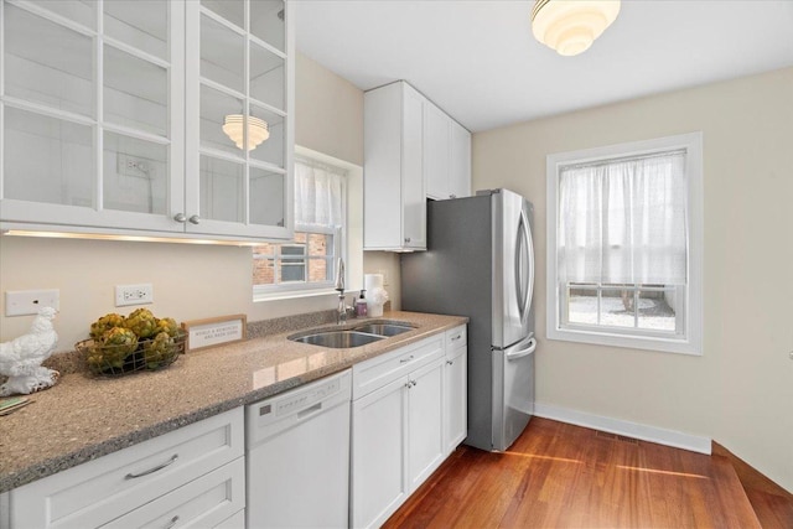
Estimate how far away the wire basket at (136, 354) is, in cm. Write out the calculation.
Edge pixels: (79, 359), (184, 346)
Physical size ≈ 36.9 cm
Size in the image = √((184 − 79)² + (359 − 346)²) = 106 px
Focal length ≈ 360 px
Distance = focal length × physical size ÷ size in the image = 360 × 36.9 ÷ 106 = 125.3 cm
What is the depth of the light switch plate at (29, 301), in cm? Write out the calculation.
Edge pixels: (5, 304), (59, 301)
Physical size ≈ 17.9 cm
Size in the image = √((59 − 5)² + (304 − 301)²) = 54 px
Distance = focal length × physical size ÷ size in the image = 360 × 17.9 ÷ 54 = 119.3 cm
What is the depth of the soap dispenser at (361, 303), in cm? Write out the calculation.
Edge pixels: (361, 289), (361, 317)
Physical size ≈ 19.5 cm
Size in the image = 317 − 289 = 28 px
Distance = focal length × physical size ÷ size in the image = 360 × 19.5 ÷ 28 = 250.7 cm
